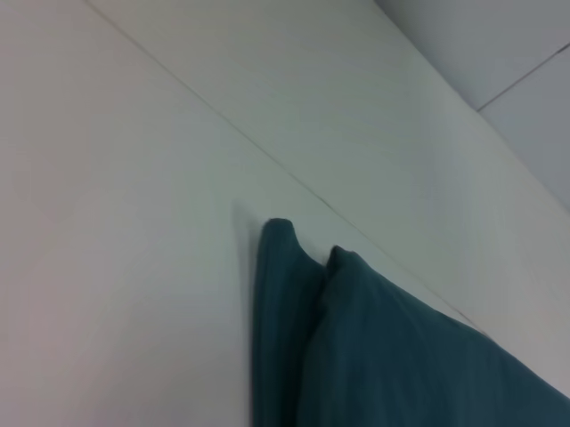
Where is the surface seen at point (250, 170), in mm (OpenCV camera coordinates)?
(-15, -26, 298)

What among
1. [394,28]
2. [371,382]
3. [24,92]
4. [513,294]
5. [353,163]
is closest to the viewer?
[24,92]

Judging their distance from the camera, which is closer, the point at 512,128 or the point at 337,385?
the point at 337,385

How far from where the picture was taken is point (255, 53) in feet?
1.285

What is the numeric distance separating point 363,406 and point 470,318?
0.192 metres

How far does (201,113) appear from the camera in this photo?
294 millimetres

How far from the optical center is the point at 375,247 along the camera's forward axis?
35.5 centimetres

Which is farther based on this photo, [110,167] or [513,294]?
[513,294]

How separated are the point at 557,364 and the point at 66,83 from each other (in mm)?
461

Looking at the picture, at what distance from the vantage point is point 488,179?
2.258 feet

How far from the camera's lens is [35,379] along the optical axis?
0.152 meters

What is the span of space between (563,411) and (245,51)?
0.360m

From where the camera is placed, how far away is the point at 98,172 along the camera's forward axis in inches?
8.40

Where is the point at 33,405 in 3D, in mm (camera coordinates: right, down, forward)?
(-66, 51, 147)

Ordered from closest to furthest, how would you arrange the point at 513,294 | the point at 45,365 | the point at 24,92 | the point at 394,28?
the point at 45,365 < the point at 24,92 < the point at 513,294 < the point at 394,28

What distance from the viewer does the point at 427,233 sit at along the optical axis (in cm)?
43.5

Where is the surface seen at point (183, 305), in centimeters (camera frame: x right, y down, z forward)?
(-3.6, 3.4, 20.6)

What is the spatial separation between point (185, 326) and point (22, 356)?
0.061 metres

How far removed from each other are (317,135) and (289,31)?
13.0 cm

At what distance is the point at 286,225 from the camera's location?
11.27 inches

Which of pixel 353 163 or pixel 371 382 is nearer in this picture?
pixel 371 382

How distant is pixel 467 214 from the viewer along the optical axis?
542 millimetres

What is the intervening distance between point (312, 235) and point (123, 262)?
0.435 ft
